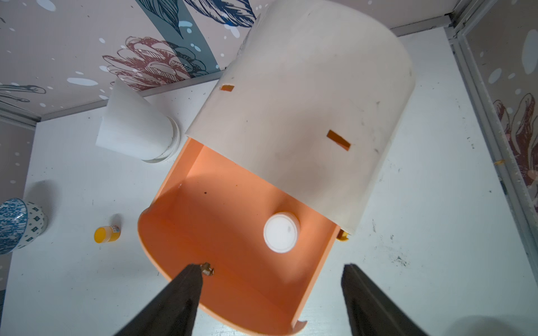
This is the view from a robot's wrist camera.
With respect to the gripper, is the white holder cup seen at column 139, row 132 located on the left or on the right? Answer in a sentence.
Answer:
The white holder cup seen at column 139, row 132 is positioned to the gripper's left.
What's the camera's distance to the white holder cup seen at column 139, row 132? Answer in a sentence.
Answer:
The z-distance from the camera to the white holder cup seen at column 139, row 132 is 353 mm.
